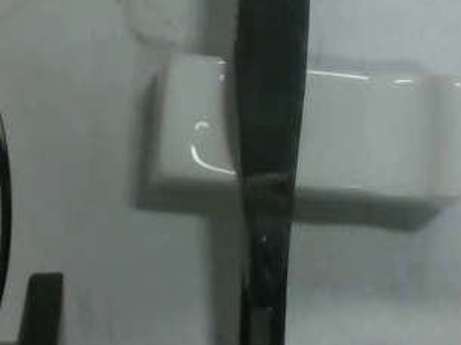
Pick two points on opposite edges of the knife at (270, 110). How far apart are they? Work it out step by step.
Physical span: about 1.4 cm
Endpoints: (237, 109), (301, 112)
Apparent span = sqrt((301 - 237)^2 + (112 - 109)^2) = 64 px
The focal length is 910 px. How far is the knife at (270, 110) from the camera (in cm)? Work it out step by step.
Depth = focal length * physical span / apparent span = 910 * 1.4 / 64 = 19.9 cm
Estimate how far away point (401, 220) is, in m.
0.223
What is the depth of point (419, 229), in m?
0.223
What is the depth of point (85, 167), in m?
0.225
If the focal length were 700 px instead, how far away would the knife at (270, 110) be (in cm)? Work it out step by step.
Depth = focal length * physical span / apparent span = 700 * 1.4 / 64 = 15.3 cm
